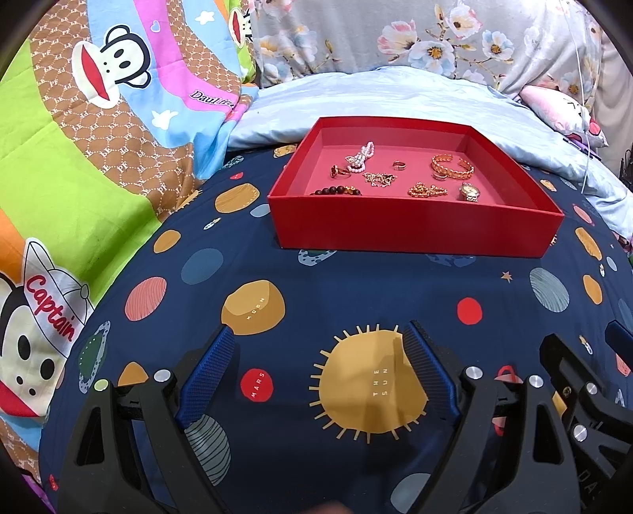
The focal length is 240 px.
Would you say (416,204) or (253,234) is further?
(253,234)

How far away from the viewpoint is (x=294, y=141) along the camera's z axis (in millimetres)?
364

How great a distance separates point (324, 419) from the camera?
0.104 m

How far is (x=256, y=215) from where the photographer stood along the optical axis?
0.236m

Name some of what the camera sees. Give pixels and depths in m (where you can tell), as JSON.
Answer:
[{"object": "pearl bracelet", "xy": [362, 156]}, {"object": "gold chain bangle", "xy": [451, 166]}, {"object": "light blue quilt", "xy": [376, 99], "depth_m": 0.475}, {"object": "small ring", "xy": [398, 165]}, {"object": "cartoon monkey blanket", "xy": [99, 118]}, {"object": "red open box", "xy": [415, 229], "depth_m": 0.158}]

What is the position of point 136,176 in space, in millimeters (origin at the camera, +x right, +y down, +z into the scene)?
(-247, -110, 251)

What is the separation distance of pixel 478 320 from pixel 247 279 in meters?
0.167

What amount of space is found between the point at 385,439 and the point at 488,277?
0.440 ft

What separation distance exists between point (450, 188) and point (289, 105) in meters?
0.386

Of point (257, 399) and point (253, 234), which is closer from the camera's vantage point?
point (257, 399)

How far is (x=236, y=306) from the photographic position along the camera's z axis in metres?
0.160

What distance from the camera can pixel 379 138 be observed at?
1.066 ft

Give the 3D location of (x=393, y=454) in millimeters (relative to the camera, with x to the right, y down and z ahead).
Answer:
(37, 97, 85)

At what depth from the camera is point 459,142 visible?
300 millimetres

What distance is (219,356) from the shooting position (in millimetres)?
96

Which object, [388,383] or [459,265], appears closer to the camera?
[388,383]

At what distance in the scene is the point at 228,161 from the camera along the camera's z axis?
1.250 ft

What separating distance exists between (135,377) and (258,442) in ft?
0.332
